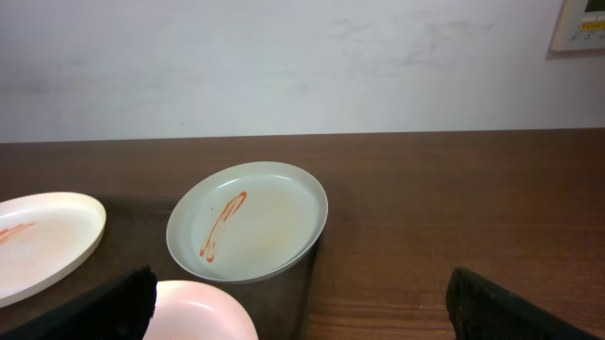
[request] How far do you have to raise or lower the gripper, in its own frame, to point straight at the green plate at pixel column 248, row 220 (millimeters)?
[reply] down 148
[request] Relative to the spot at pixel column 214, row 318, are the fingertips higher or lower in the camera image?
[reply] Higher.
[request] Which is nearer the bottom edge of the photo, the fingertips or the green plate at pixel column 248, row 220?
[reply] The fingertips.
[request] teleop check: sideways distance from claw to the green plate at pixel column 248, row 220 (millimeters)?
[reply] left 66
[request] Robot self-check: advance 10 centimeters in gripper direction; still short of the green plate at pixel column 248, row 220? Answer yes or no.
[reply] Yes.
